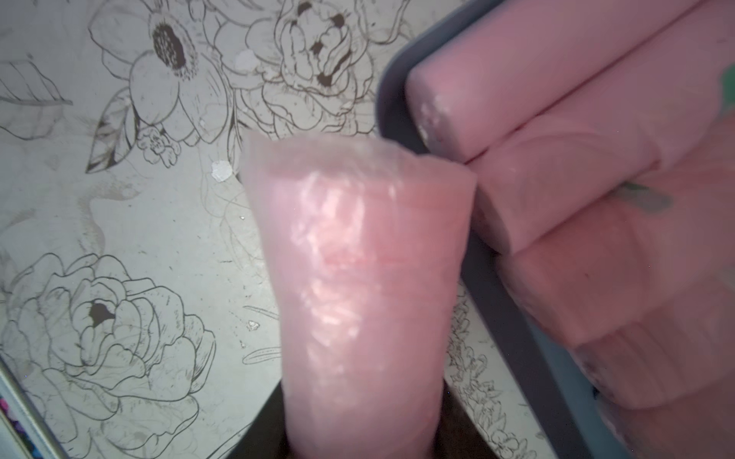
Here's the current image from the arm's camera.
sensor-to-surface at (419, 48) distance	10.1 centimeters.
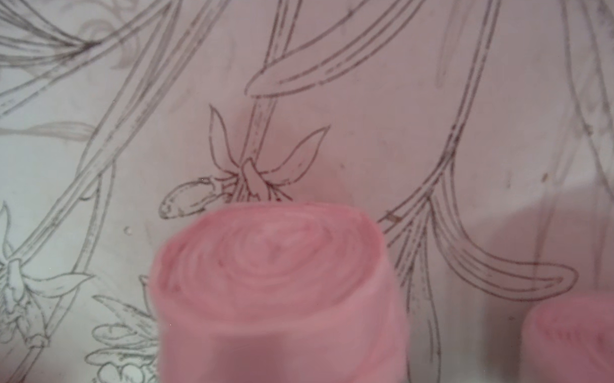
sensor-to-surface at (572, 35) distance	7.9 centimeters.
